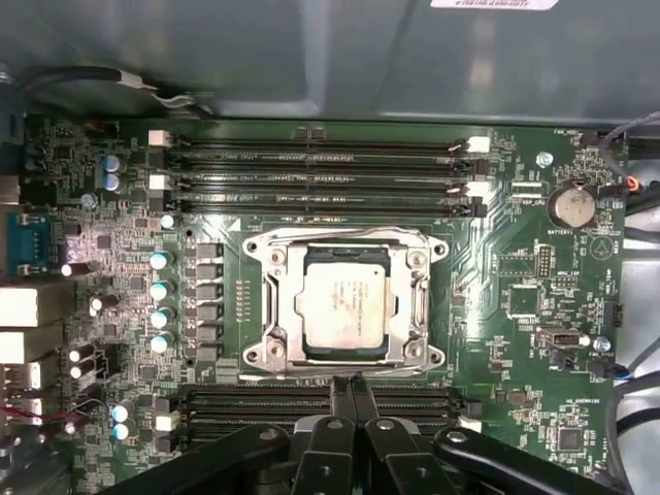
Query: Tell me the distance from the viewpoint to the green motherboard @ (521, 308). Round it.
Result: ~0.21 m
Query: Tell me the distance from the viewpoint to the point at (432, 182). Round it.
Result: ~0.20 m
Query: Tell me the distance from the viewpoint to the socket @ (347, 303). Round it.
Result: ~0.20 m
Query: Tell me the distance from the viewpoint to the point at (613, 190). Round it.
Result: ~0.20 m
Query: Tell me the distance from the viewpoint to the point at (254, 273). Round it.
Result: ~0.21 m
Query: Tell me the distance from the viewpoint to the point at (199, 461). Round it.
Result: ~0.09 m
